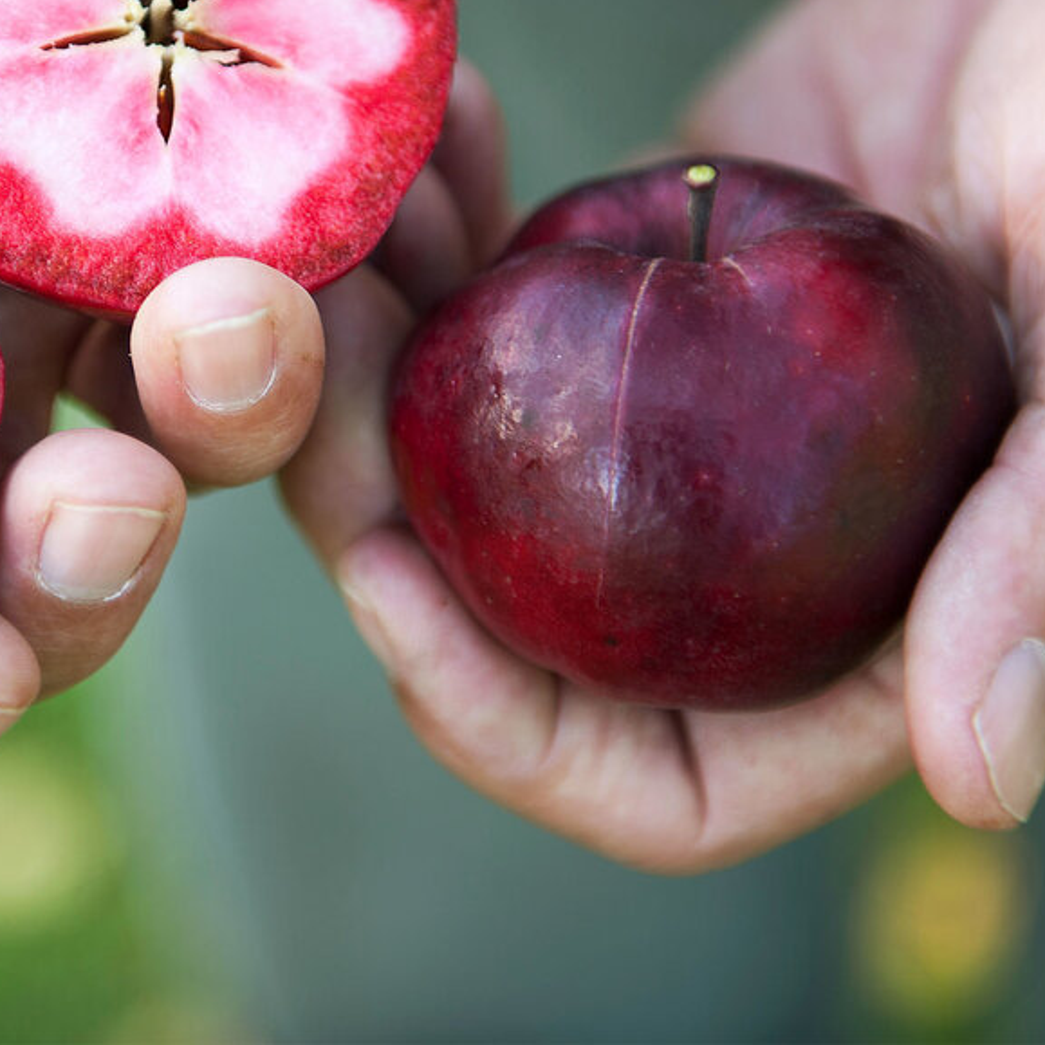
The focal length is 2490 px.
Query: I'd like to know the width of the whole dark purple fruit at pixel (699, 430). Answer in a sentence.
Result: That'd be about 6.6cm.
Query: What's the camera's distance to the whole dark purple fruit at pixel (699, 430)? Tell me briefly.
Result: Roughly 26.0cm.
